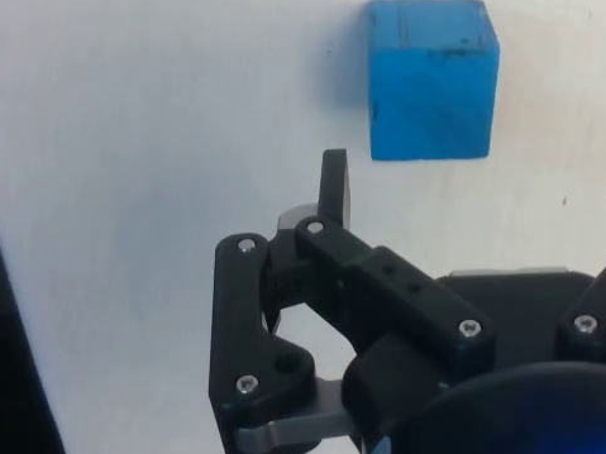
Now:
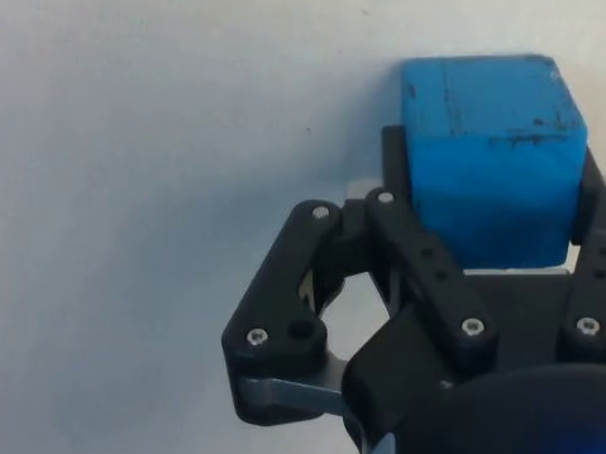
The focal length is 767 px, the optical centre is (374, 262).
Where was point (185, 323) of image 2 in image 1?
[230, 218]
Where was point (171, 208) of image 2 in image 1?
[220, 119]
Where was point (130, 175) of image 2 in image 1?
[189, 90]
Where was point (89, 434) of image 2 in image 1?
[151, 316]
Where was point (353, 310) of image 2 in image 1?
[365, 209]
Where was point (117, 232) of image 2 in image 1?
[177, 139]
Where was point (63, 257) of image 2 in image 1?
[136, 160]
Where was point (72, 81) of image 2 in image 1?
[146, 13]
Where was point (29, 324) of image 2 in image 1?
[107, 217]
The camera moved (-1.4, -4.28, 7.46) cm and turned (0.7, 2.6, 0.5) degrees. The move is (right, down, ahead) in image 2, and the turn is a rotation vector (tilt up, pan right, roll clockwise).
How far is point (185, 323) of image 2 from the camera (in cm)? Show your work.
In image 1: (230, 218)
Lens distortion: small
Without the rotation = (230, 218) rotated by (-0.7, -2.6, -0.5) degrees = (193, 228)
Shift in y = 228 - 323 = -95 px
Pixels from centre = 228 - 262 = -34 px
Depth = (focal length * move down - pixels from centre * move ahead) / shift = (767 * (-4.28) - (-34) * 7.46) / (-95) = (-3282.76 - (-253.64)) / (-95) = -3029.12 / (-95) = 31.9 cm
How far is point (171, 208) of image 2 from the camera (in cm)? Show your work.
In image 1: (220, 119)
Lens distortion: small
Without the rotation = (220, 119) rotated by (-0.7, -2.6, -0.5) degrees = (183, 129)
Shift in y = 129 - 208 = -79 px
Pixels from centre = 129 - 262 = -133 px
Depth = (focal length * move down - pixels from centre * move ahead) / shift = (767 * (-4.28) - (-133) * 7.46) / (-79) = (-3282.76 - (-992.18)) / (-79) = -2290.58 / (-79) = 29.0 cm
